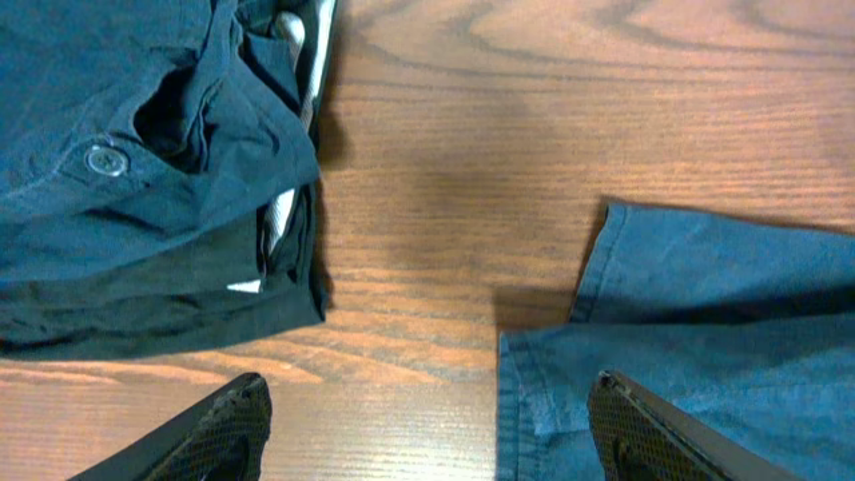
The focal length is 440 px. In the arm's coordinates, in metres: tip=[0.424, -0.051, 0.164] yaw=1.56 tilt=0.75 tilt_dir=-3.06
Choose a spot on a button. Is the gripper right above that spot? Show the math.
Button: pixel (104, 159)
Where the gripper would land: (451, 378)
Gap right in the image ≈ -0.164 m
Gap up in the image ≈ 0.100 m
Image right, in the arm's axes = (cos(yaw), sin(yaw)) = (cos(1.56), sin(1.56)) = (0.011, 1.000)
Image up, in the arm's axes = (-sin(yaw), cos(yaw)) = (-1.000, 0.011)
Move = gap right × image right + gap up × image up = -0.164 × (0.011, 1.000) + 0.100 × (-1.000, 0.011) = (-0.102, -0.163) m
New position = tip + move = (0.424, -0.051) + (-0.102, -0.163) = (0.322, -0.214) m
Length of the move = √((-0.102)² + (-0.163)²) = 0.192 m
Lined up (within 0.02 m)? 0.192 ≥ 0.02, so no
